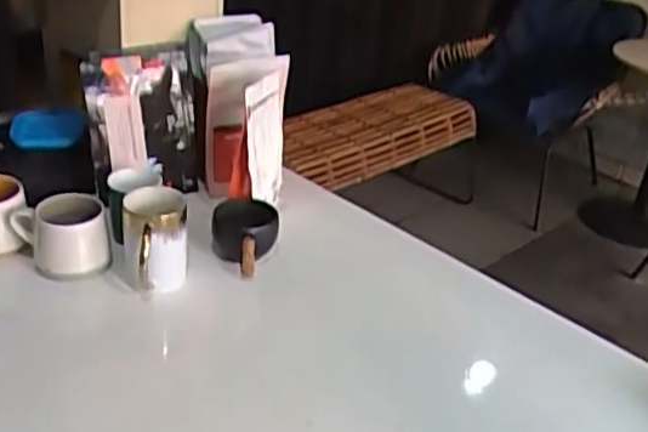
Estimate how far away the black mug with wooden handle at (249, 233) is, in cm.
93.1
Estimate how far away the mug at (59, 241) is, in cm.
89.3
